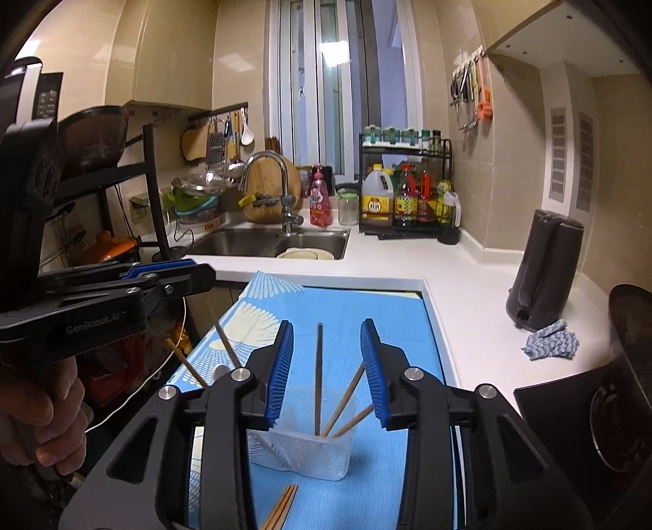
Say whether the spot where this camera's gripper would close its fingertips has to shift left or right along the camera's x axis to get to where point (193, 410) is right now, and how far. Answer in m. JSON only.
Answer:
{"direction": "left", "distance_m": 0.045}

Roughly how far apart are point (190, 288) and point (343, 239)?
938 millimetres

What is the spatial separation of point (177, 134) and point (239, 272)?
1.004m

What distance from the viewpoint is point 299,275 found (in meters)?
0.697

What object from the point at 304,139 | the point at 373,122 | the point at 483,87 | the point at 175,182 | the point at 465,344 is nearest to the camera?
the point at 465,344

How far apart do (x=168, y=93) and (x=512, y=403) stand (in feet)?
4.720

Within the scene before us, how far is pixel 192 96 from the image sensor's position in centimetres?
87.7

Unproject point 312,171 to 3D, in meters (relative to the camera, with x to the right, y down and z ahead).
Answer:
(-0.065, -0.469, 1.159)

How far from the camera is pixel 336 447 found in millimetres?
196

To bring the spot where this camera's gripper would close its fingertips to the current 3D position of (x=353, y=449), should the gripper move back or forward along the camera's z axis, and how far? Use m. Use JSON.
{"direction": "forward", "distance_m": 0.158}

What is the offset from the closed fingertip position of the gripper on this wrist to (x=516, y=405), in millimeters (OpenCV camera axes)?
(290, 174, 125)

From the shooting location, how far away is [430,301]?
1.814 ft

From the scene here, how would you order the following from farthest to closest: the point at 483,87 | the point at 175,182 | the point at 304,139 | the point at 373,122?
the point at 304,139 → the point at 373,122 → the point at 175,182 → the point at 483,87

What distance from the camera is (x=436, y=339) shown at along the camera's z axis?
1.522 ft

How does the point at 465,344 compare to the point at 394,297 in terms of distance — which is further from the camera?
the point at 394,297

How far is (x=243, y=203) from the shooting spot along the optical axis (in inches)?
39.23

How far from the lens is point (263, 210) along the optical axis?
3.862 ft

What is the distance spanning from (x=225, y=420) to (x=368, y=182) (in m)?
1.012

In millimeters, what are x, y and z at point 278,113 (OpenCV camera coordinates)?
(-250, -818, 1133)

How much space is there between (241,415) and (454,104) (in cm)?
116.6

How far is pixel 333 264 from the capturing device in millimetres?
750

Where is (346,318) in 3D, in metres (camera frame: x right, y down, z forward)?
(0.048, 0.119, 0.577)

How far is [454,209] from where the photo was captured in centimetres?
82.3

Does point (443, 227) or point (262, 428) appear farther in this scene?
point (443, 227)

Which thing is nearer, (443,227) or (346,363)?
(346,363)

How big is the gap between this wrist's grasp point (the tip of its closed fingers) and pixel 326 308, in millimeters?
490

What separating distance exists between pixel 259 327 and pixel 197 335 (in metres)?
0.535
